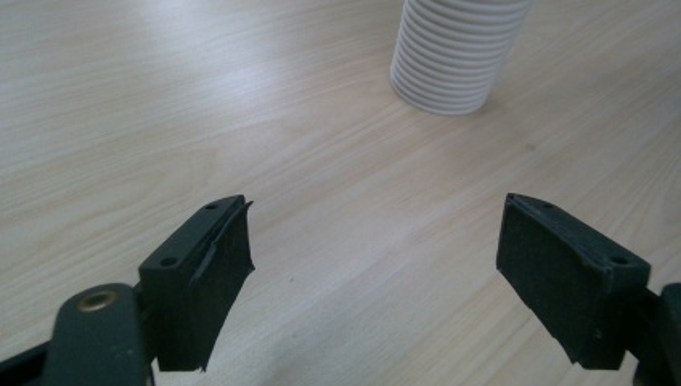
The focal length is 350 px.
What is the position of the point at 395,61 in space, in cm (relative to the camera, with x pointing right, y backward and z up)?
(3.8, -23.9, 9.0)

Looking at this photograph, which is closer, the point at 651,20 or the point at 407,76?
the point at 407,76

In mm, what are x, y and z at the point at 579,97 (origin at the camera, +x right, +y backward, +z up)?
(184, -267, 74)

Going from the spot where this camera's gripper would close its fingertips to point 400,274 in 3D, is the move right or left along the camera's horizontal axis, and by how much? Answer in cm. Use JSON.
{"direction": "right", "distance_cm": 1.9}

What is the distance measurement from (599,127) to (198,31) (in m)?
0.31

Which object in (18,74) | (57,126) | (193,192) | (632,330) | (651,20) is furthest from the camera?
(651,20)

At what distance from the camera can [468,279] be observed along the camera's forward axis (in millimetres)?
165

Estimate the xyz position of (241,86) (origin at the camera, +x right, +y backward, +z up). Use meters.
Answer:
(-0.068, -0.240, 0.074)

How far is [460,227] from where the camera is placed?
0.18 metres

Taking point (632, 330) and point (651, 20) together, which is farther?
point (651, 20)

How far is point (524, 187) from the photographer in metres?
0.20

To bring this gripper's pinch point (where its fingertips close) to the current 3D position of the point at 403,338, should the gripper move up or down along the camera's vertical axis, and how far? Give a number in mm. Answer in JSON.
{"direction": "down", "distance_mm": 54}

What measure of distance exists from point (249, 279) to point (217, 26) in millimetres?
227

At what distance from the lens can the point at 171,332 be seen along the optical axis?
0.07m

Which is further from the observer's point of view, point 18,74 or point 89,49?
point 89,49

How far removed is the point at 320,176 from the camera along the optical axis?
0.647ft

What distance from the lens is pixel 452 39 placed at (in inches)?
7.88

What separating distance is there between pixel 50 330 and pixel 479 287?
0.601 ft

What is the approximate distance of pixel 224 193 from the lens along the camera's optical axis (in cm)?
18.4

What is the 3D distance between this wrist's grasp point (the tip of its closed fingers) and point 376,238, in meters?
0.06

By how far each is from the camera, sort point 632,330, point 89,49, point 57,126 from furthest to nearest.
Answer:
1. point 89,49
2. point 57,126
3. point 632,330

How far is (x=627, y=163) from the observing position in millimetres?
225

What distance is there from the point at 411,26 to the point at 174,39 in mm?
183

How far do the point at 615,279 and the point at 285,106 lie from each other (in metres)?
0.20

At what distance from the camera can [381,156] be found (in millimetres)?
210

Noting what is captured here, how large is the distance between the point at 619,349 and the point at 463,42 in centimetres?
17.8

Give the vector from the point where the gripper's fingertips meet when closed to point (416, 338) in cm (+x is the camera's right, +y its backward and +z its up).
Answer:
(2.3, -3.3, -5.4)
